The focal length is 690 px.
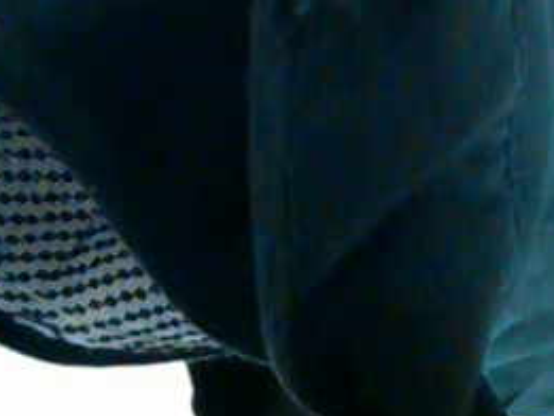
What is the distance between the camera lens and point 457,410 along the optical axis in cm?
7.9

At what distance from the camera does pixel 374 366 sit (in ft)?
0.286

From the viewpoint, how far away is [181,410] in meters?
0.285

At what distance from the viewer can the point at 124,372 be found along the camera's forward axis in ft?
0.898

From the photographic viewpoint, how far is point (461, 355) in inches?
3.36
